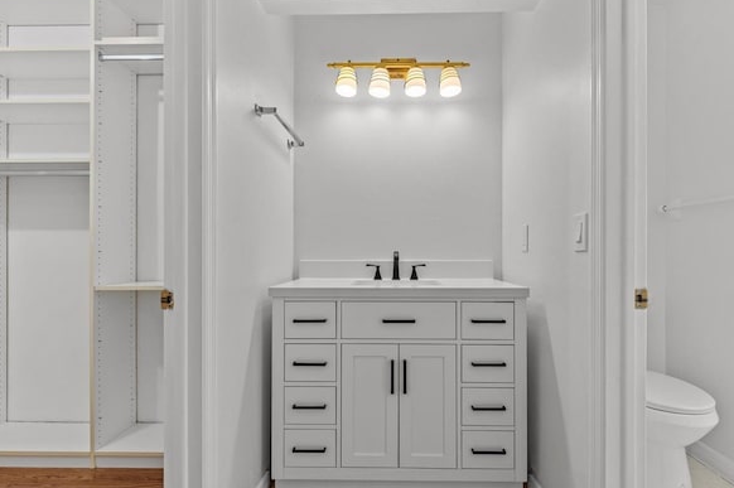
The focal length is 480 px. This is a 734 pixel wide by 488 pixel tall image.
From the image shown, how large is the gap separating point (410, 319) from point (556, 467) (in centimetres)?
75

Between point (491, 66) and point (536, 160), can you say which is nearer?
point (536, 160)

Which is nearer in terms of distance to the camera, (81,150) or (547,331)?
(547,331)

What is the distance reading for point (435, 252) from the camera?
8.70ft

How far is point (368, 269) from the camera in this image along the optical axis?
2.65m

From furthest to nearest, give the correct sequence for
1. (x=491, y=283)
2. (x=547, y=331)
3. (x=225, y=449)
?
(x=491, y=283) > (x=547, y=331) > (x=225, y=449)

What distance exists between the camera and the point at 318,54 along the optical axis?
2717 millimetres

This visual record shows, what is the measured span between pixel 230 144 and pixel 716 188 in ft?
7.12

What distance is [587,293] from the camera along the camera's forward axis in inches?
55.7

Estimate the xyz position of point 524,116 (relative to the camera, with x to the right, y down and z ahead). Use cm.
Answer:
(72, -58, 219)

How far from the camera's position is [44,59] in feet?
7.59

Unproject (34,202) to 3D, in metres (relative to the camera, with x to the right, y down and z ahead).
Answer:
(-1.69, -0.21, 2.51)

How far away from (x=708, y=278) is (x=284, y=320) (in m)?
1.99

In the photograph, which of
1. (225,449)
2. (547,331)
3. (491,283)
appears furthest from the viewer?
(491,283)

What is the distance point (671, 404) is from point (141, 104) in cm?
273

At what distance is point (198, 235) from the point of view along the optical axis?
146 cm

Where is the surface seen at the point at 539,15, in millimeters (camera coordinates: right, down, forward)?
(702, -929, 1964)

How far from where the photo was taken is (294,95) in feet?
8.88

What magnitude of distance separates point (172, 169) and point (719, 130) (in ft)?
7.73

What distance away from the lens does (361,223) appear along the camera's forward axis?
8.78 ft

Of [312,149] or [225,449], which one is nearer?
[225,449]

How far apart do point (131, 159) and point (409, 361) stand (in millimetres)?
1700

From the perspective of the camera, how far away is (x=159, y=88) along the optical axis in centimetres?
249
